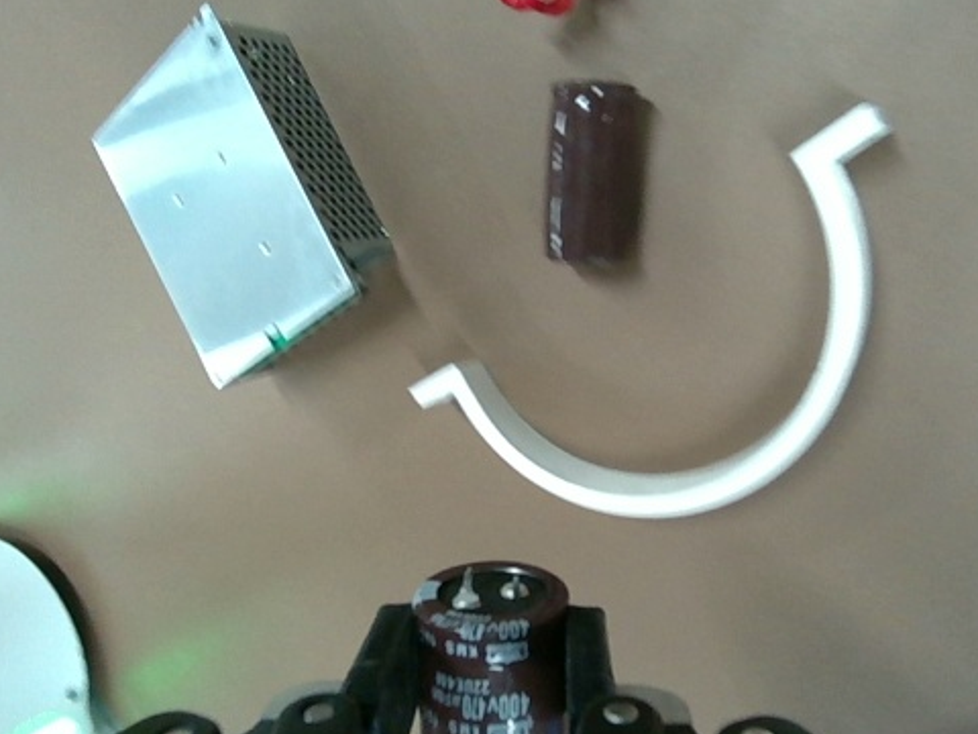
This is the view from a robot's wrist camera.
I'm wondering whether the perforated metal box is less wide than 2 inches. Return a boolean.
false

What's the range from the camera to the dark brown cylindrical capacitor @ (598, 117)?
Roughly 10.5 inches from the viewpoint.

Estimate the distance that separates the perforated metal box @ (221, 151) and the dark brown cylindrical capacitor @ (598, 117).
~6.4 inches

